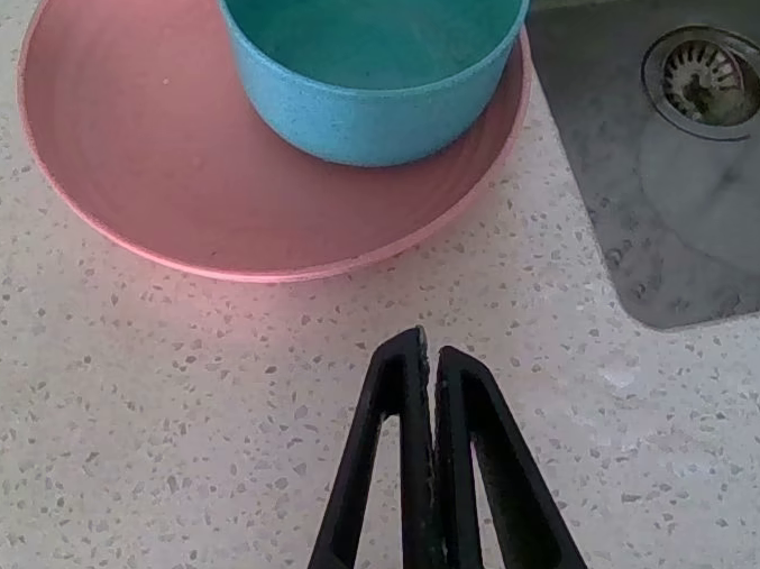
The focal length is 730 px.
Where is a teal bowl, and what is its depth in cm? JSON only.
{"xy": [368, 54], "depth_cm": 30.8}
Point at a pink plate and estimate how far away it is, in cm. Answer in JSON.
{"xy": [168, 166], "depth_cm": 29.3}
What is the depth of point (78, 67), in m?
0.298
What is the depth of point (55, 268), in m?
0.292
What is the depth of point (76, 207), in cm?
25.8
